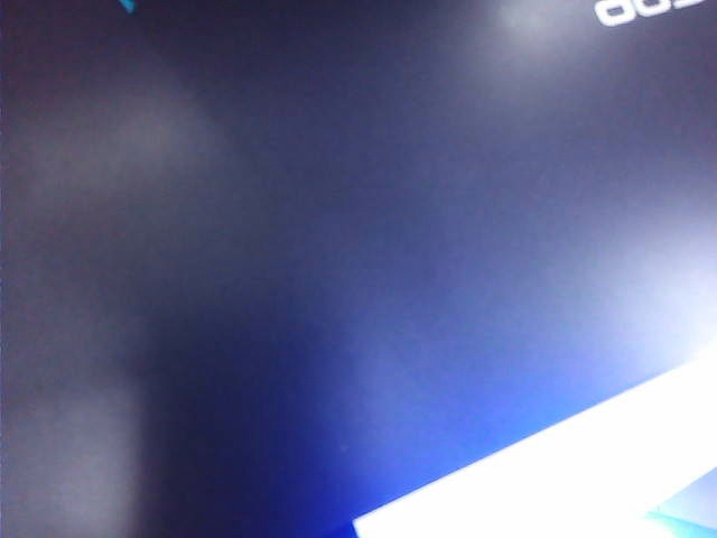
- camera depth of the spot at pixel 343,470: 7.2 centimetres
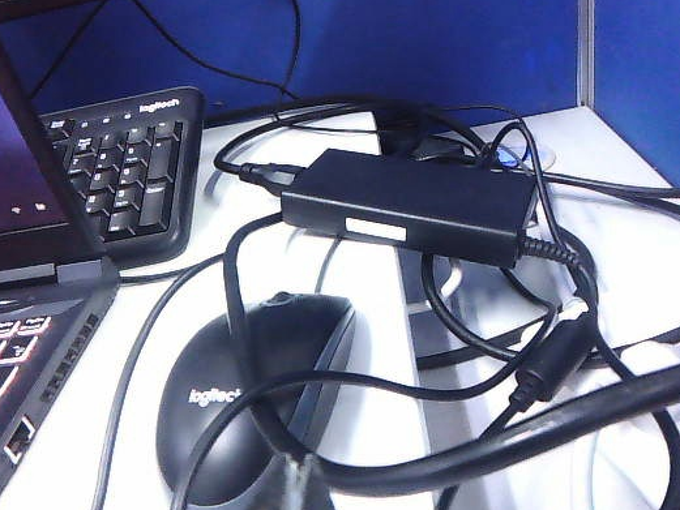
- camera depth of the spot at pixel 597,471: 22.3 centimetres
